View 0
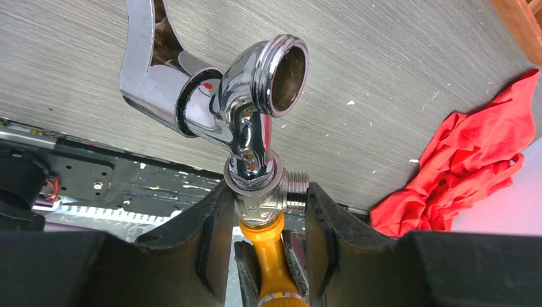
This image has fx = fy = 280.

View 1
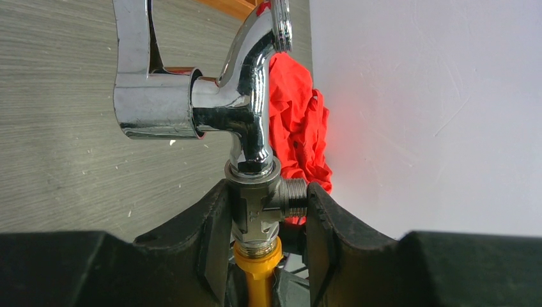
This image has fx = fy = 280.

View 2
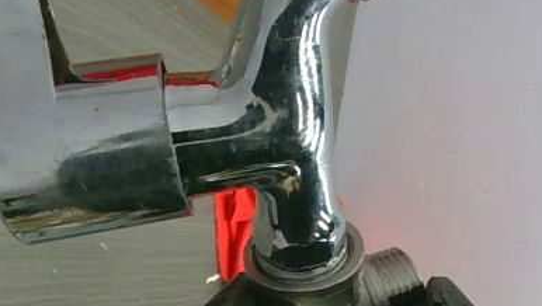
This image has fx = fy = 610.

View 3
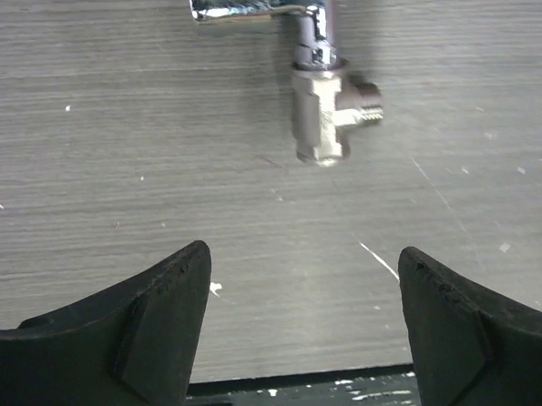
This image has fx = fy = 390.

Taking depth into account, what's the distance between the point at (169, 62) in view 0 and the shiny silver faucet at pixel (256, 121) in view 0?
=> approximately 6 cm
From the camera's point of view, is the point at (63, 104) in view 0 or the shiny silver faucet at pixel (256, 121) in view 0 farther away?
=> the point at (63, 104) in view 0
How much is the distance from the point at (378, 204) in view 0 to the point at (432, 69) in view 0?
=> approximately 31 cm
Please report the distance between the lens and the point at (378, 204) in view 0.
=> approximately 62 cm
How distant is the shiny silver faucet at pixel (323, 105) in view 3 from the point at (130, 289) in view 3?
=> approximately 11 cm
